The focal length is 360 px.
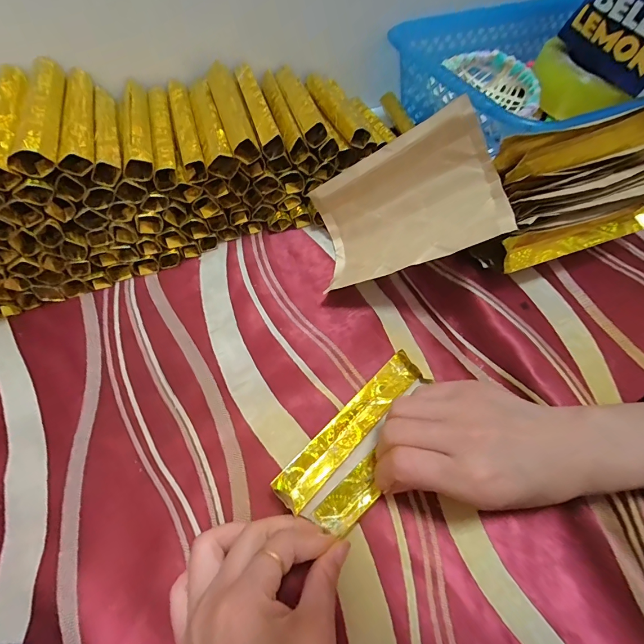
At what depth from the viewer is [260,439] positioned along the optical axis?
0.260m

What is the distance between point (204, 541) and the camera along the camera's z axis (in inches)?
8.12

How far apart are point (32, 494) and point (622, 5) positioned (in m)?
0.653

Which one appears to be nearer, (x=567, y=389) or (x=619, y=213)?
(x=567, y=389)

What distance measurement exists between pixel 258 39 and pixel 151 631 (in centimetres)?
103.3

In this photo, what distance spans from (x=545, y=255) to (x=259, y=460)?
0.917ft

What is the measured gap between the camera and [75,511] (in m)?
0.240

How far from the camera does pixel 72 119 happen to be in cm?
27.6

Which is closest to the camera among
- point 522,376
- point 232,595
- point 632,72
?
point 232,595

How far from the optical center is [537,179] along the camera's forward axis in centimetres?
28.1

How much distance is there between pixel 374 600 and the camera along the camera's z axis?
21.1 centimetres

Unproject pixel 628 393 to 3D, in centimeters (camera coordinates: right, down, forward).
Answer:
(21.9, 5.1, 25.9)

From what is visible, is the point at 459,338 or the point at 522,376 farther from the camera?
the point at 459,338

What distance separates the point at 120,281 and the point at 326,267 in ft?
0.639

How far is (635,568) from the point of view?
217 millimetres

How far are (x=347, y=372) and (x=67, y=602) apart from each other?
222 mm

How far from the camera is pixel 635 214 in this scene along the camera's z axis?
31.7 cm

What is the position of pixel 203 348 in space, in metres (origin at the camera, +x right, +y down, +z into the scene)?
(-0.098, 0.022, 0.301)

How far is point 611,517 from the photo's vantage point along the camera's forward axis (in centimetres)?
22.8

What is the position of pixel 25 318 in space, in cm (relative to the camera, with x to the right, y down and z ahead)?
(-26.6, -0.3, 32.5)

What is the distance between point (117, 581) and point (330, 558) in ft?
0.420

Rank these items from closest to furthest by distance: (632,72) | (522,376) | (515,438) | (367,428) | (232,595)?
1. (232,595)
2. (515,438)
3. (367,428)
4. (522,376)
5. (632,72)

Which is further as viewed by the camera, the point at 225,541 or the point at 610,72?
the point at 610,72
